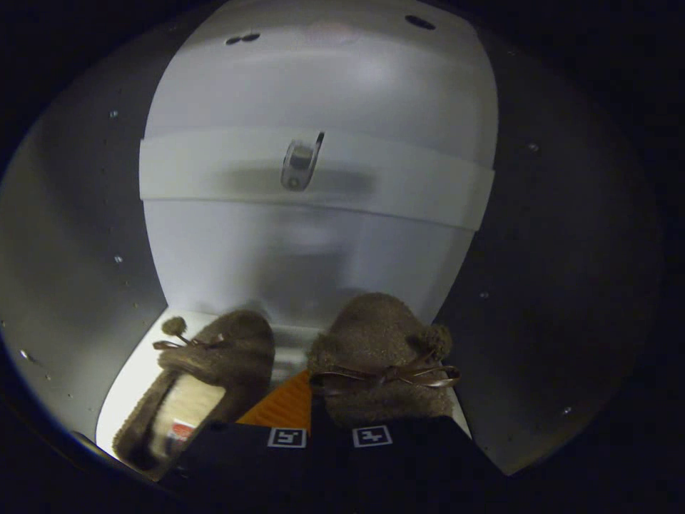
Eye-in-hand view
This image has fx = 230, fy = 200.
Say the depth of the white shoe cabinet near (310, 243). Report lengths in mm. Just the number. 202
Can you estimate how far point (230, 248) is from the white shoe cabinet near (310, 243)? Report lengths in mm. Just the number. 79
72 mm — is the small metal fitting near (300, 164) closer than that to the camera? nope
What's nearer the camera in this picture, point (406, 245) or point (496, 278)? point (496, 278)
